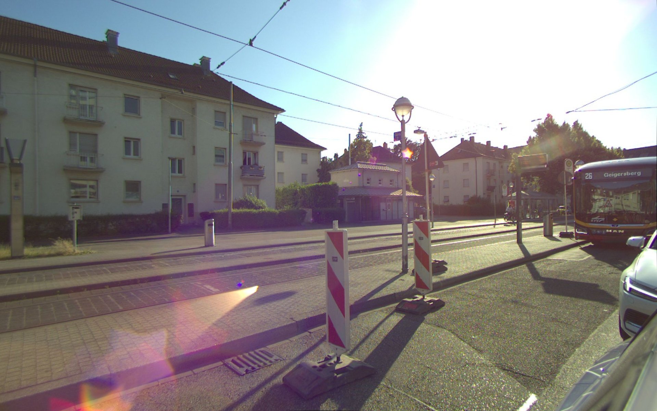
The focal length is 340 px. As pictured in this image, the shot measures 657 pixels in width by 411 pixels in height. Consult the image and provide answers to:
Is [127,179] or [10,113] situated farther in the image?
[127,179]

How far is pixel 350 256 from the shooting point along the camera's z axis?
1064 centimetres

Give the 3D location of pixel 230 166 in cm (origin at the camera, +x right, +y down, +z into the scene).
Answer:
(-655, -231, 2366)

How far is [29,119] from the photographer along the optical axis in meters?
20.1

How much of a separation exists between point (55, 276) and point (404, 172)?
8610 millimetres

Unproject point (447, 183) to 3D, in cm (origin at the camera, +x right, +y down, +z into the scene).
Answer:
(2375, -337, 6549)

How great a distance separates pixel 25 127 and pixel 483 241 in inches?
1009

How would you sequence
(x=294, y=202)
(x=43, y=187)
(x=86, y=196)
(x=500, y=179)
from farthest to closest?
(x=500, y=179) > (x=294, y=202) > (x=86, y=196) > (x=43, y=187)

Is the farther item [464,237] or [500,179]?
[500,179]

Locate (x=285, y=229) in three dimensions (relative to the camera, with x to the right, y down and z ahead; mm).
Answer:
(-2826, 1926, 24623)

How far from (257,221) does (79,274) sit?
53.7ft

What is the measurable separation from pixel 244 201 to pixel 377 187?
15.7m

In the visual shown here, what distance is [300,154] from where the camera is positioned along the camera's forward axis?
1978 inches

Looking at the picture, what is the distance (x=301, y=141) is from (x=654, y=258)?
47.8 meters

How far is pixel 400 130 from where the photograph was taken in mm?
7766

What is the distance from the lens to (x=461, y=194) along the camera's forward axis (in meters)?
63.4

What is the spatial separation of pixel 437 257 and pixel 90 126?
2314cm

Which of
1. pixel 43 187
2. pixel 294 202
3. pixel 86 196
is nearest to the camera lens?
pixel 43 187

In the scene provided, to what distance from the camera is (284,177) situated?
48.6m

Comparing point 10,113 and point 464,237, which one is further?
point 10,113

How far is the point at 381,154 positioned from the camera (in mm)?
75075

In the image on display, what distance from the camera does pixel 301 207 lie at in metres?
33.6

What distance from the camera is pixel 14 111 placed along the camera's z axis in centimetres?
1965
